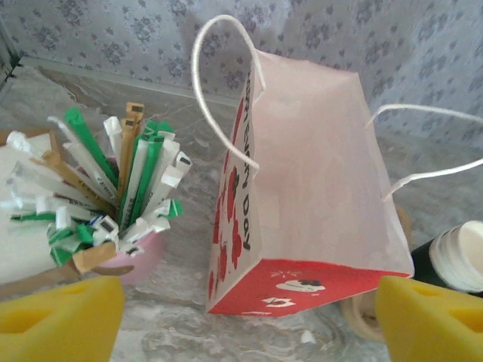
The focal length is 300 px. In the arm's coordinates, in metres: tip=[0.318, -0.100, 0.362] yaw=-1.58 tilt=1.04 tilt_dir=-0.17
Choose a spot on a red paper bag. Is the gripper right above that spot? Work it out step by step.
Red paper bag: pixel (302, 188)
Where the gripper would land: (178, 352)
Gap right in the picture ≈ 0.142 m
Gap up in the picture ≈ 0.201 m
Picture right, in the arm's axes = (cos(yaw), sin(yaw)) = (cos(-1.58), sin(-1.58)) = (-0.009, -1.000)
Picture up, in the arm's axes = (-sin(yaw), cos(yaw)) = (1.000, -0.009)
Move = gap right × picture right + gap up × picture up = 0.142 × (-0.009, -1.000) + 0.201 × (1.000, -0.009) = (0.200, -0.144) m
Target = tip + move = (0.318, -0.100) + (0.200, -0.144) = (0.518, -0.244) m
Distance to move = √(0.200² + (-0.144)²) = 0.246 m
Lined up (within 0.02 m)? 0.246 ≥ 0.02, so no
